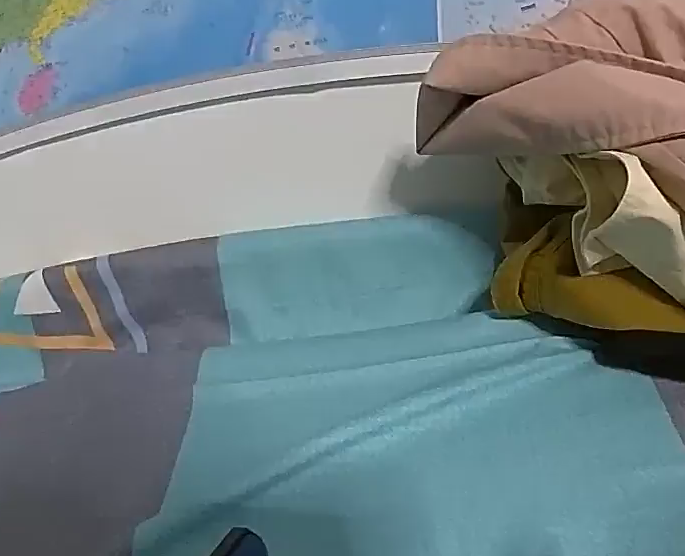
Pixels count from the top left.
Q1. At what distance from the camera does the surface at 520,304 appear? Use inches. Answer in a sentence.
A1. I'd estimate 11.6 inches.

Q2. farther from camera: the surface at 648,243 or the surface at 575,322? Answer in a sentence.
A2. That's the surface at 575,322.

Q3. the depth at the surface at 120,379? Use inches. Tell me briefly.
A3. About 13.1 inches from the camera.

Q4. Which of these is closer to the viewer: the surface at 233,313 or the surface at 551,402? Tell me briefly.
A4. The surface at 551,402, I think.

Q5. From where this photo was taken, how far away is the surface at 81,509? Use inches. Answer in a sentence.
A5. It's roughly 10.2 inches from the lens.

Q6. How far is the surface at 551,402 to the surface at 520,304? Use inches. Answer in a sentence.
A6. My estimate is 2.1 inches.

Q7. Using depth, how far is the surface at 575,322 from the surface at 233,313? Use inches. Tell me briefly.
A7. About 7.2 inches.

